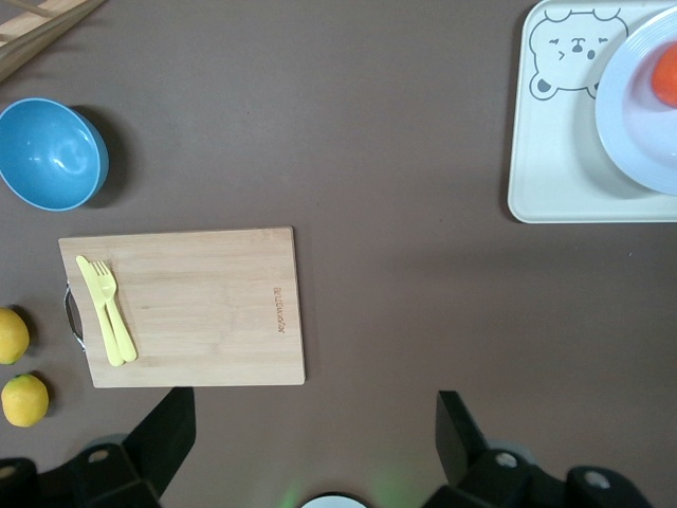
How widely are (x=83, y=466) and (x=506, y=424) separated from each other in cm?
65.5

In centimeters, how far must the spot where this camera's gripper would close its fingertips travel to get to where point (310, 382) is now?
48.2

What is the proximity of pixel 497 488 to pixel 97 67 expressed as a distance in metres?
0.628

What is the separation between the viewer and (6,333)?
579 mm

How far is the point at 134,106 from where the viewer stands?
53.2 centimetres

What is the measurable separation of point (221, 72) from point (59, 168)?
10.08 inches

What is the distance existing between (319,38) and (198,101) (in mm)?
174

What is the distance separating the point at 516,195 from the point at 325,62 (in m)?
0.300

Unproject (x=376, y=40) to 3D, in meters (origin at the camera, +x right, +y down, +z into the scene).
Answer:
(0.042, -0.268, 0.501)

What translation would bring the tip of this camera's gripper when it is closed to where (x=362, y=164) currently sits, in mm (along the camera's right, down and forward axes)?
(37, -186, 376)

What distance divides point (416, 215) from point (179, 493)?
61.1 cm

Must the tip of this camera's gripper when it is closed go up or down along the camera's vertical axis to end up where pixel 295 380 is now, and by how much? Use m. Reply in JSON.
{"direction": "down", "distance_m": 0.121}

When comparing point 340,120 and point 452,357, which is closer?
point 340,120

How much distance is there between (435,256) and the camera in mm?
569

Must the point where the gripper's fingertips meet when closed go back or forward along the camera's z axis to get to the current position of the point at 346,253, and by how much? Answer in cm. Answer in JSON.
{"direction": "forward", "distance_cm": 40.8}

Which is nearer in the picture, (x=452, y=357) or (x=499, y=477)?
(x=499, y=477)

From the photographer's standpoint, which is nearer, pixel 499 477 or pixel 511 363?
pixel 499 477

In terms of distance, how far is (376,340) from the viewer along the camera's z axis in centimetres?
60.6

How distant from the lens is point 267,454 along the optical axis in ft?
2.185

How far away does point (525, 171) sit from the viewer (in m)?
0.532

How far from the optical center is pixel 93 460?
3.97 inches

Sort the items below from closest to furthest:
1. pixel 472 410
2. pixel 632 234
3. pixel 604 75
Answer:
pixel 604 75, pixel 632 234, pixel 472 410

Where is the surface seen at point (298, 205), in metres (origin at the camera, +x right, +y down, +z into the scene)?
(-0.058, -0.072, 0.558)

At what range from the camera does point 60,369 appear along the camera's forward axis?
25.20 inches

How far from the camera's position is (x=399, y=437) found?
0.648 m

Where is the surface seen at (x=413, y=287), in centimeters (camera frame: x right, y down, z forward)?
(10.1, 4.1, 58.2)

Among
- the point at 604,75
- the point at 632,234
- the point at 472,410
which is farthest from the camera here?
the point at 472,410
